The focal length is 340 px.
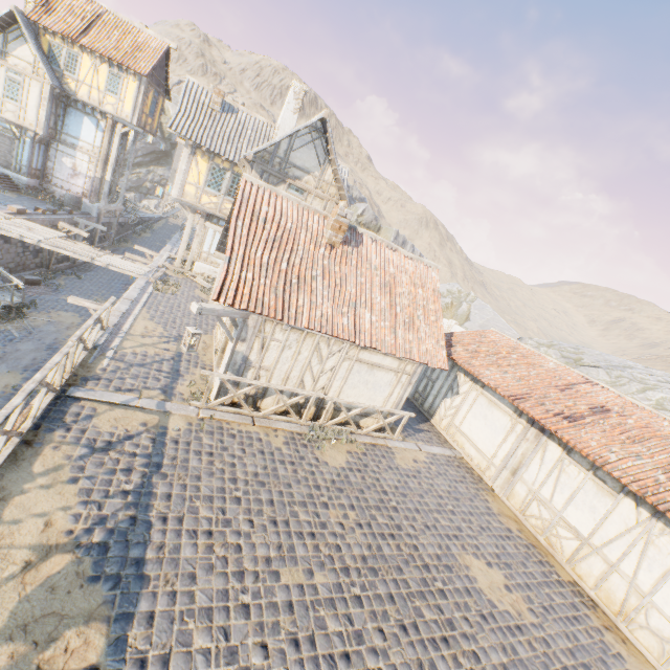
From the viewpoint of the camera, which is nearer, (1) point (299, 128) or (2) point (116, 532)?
(2) point (116, 532)

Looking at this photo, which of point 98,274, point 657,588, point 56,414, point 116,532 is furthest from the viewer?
point 98,274

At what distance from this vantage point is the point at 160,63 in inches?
917

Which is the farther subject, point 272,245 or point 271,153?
point 271,153

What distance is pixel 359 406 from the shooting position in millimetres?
10875

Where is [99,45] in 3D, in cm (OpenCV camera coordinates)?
(-1478, -1820, 2106)

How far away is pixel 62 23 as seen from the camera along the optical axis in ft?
67.6

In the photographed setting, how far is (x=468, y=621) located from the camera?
631cm

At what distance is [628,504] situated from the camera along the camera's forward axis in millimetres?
8164

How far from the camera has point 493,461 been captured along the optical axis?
11.5 m

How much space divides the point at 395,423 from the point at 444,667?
7.85m

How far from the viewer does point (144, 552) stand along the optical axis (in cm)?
513

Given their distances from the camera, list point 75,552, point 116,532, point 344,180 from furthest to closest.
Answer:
point 344,180 → point 116,532 → point 75,552

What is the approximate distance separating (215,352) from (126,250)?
902 inches

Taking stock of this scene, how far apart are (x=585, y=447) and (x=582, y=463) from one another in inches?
35.2

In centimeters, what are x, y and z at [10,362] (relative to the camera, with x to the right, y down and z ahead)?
(-1192, 102, 1232)

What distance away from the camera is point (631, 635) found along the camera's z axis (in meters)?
7.50

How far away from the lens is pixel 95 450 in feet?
21.1

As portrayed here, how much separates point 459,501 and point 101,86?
100 ft

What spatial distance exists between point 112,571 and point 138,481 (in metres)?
1.67

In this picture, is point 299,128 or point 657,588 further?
point 299,128

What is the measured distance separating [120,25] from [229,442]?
29255 mm

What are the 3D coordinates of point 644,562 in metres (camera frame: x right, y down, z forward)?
(7.07, 5.21, 7.66)
